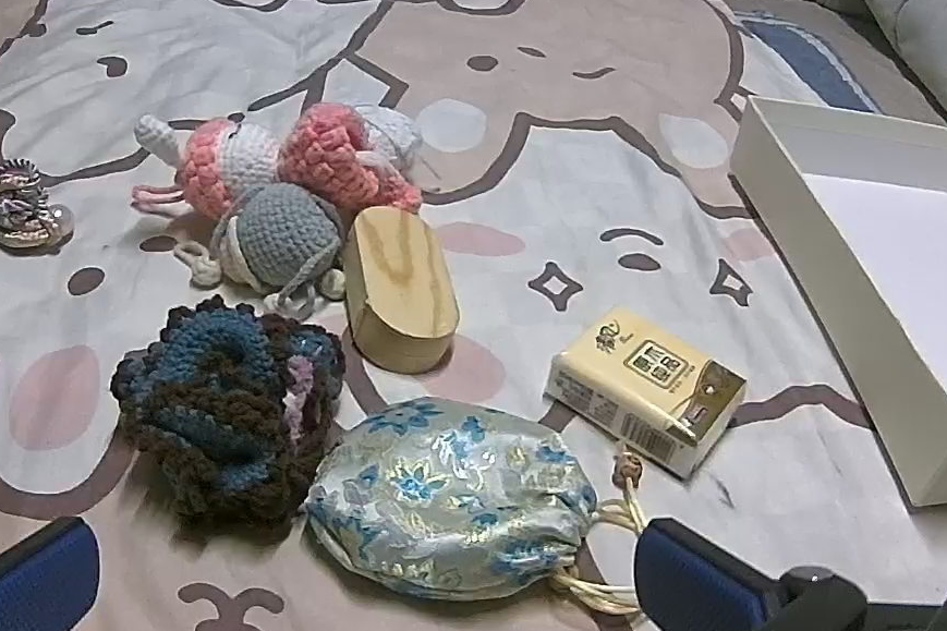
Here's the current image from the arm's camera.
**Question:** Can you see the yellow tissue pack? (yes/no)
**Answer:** Yes

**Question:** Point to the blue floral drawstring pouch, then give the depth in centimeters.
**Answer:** (x=452, y=496), 27 cm

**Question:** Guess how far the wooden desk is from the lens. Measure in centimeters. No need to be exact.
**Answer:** I don't see a wooden desk.

